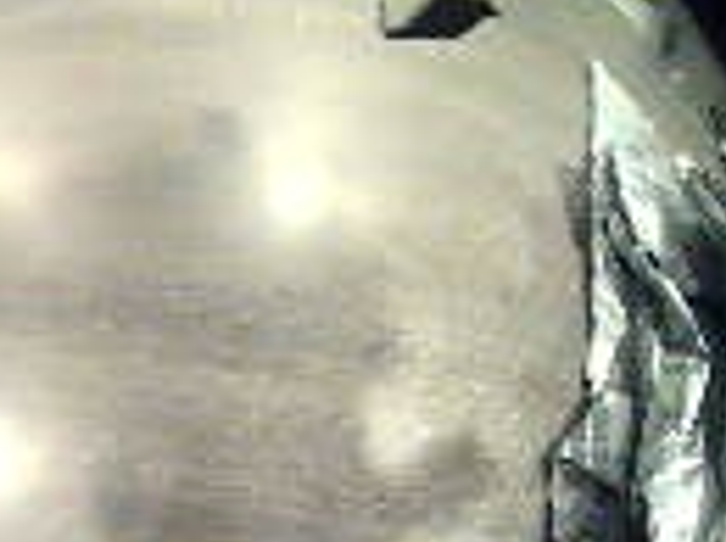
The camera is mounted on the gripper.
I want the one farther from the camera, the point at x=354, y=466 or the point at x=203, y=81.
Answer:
point at x=203, y=81
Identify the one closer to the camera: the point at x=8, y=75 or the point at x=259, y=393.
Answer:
point at x=259, y=393
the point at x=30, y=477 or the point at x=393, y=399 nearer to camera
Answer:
point at x=30, y=477
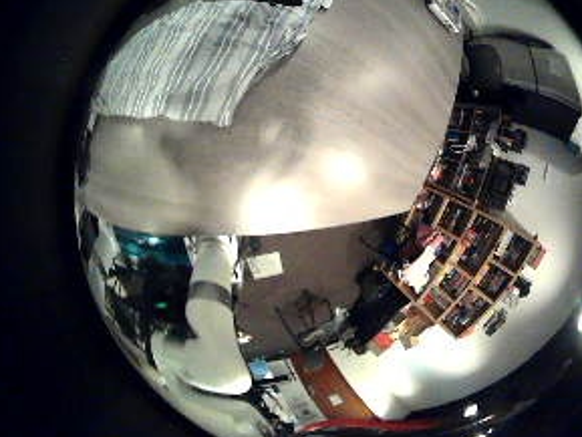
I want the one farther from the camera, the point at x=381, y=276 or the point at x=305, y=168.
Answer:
point at x=381, y=276
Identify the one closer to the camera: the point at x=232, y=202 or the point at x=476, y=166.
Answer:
point at x=232, y=202
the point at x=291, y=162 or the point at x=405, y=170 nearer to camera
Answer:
point at x=291, y=162
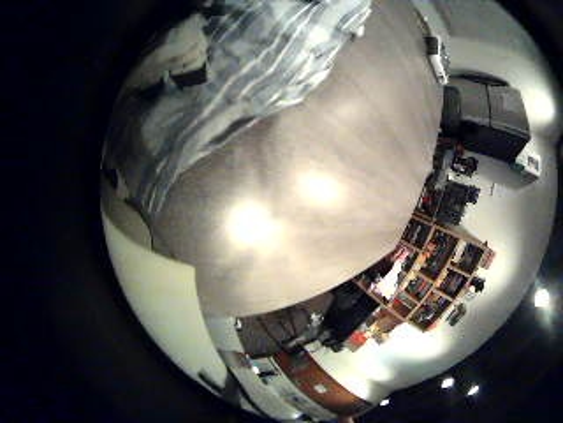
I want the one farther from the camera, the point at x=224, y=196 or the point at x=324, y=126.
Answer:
point at x=324, y=126
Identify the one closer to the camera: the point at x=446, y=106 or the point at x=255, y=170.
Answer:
point at x=255, y=170
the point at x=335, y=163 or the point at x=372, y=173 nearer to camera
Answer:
point at x=335, y=163
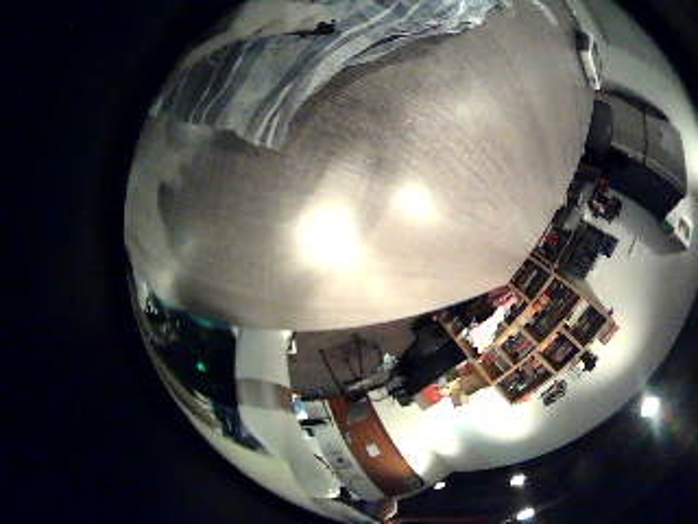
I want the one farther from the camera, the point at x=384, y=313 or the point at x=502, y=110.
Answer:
point at x=384, y=313
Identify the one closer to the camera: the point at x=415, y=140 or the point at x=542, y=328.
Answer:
point at x=415, y=140
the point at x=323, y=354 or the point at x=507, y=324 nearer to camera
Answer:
point at x=323, y=354
